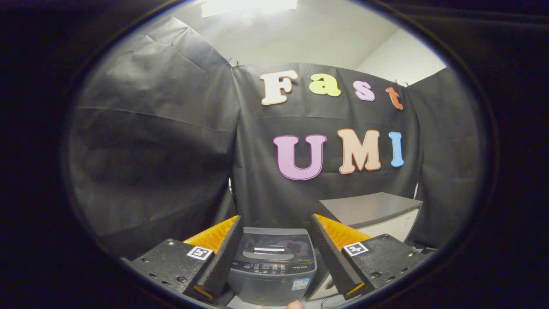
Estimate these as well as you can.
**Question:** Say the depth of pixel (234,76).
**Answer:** ~776 mm

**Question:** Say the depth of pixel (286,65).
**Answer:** ~819 mm

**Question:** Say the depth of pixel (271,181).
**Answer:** ~751 mm

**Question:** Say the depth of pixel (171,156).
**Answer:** ~371 mm

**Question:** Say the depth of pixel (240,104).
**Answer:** ~773 mm

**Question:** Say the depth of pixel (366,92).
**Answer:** ~844 mm

